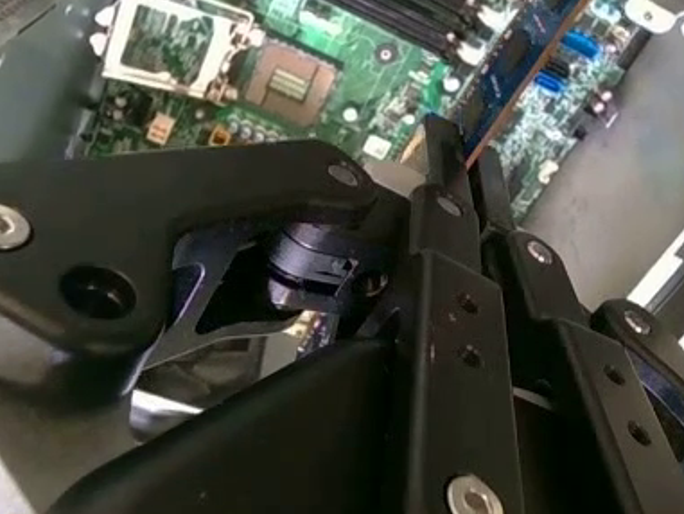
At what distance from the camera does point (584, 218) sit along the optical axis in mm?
357

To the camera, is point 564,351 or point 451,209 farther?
point 451,209

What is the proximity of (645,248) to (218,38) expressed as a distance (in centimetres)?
22.8

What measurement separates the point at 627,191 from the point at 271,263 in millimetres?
266

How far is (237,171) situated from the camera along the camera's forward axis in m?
0.10

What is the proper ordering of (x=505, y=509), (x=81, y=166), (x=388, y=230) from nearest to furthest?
(x=505, y=509) < (x=81, y=166) < (x=388, y=230)

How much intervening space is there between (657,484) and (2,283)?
2.68 inches

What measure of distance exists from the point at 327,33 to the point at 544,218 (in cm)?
15.9

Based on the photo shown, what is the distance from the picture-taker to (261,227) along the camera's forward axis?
0.324ft

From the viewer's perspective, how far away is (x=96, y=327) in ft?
0.23

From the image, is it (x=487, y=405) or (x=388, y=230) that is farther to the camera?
(x=388, y=230)

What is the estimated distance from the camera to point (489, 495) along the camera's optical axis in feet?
0.22

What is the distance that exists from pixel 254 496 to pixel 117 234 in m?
0.03

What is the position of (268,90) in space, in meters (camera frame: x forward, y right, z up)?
(0.374, -0.038, 0.088)

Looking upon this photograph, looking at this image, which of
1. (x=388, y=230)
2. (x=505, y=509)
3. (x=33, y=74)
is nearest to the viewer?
(x=505, y=509)

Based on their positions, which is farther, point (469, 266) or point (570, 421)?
point (469, 266)

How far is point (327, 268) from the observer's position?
11.1 centimetres

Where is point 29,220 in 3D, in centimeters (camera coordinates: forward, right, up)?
(7.7, -3.2, 0.4)

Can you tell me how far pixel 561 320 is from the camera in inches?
3.86

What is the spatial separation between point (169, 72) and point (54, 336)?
0.33 meters

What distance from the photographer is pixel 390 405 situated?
0.08 m

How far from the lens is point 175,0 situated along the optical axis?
0.34m

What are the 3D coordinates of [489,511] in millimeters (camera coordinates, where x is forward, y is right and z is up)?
(66, 13, -23)
